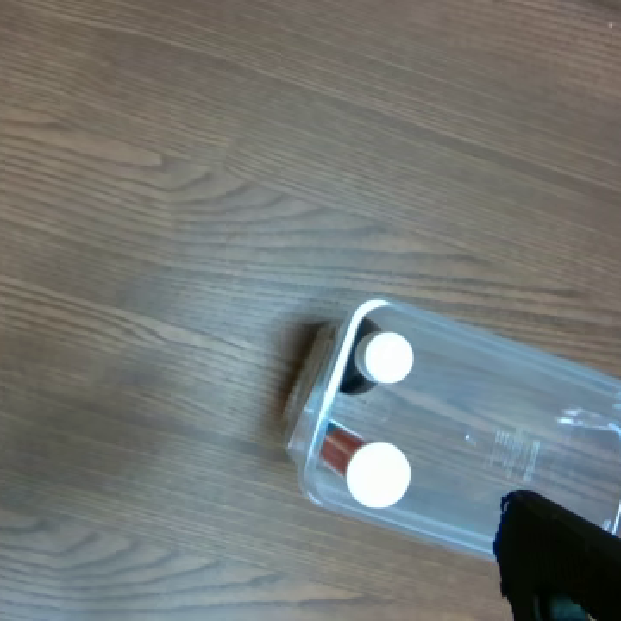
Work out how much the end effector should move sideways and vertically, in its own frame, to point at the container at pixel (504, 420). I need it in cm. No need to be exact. 22 cm to the right, then 21 cm down
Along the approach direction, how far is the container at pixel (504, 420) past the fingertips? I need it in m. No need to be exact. ~0.30 m
